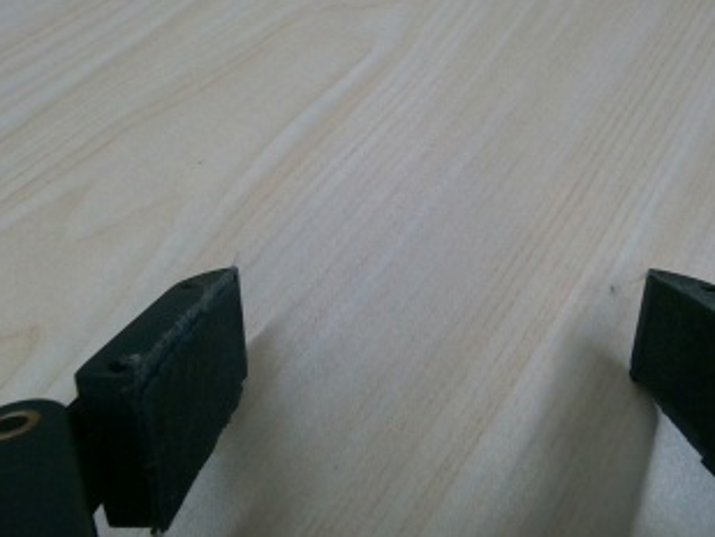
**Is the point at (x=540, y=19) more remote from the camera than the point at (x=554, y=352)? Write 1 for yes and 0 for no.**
1

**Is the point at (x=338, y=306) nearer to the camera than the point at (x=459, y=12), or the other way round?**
point at (x=338, y=306)

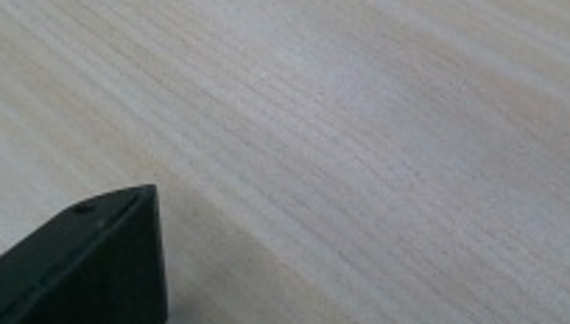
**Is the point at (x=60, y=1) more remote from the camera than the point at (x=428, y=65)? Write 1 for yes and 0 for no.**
1

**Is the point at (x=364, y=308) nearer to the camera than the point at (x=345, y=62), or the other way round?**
point at (x=364, y=308)

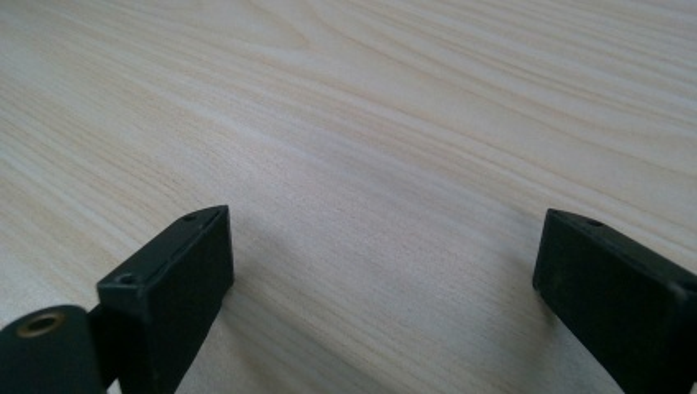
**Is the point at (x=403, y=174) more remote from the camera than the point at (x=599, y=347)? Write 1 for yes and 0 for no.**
1

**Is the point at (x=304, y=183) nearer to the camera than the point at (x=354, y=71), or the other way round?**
point at (x=304, y=183)

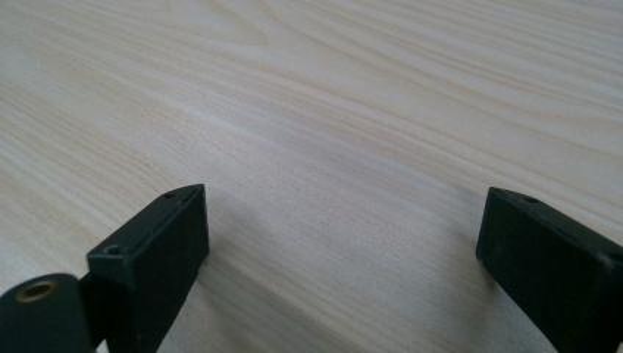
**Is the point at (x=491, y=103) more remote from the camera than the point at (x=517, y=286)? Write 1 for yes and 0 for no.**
1

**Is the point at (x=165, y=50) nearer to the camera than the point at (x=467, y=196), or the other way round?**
point at (x=467, y=196)

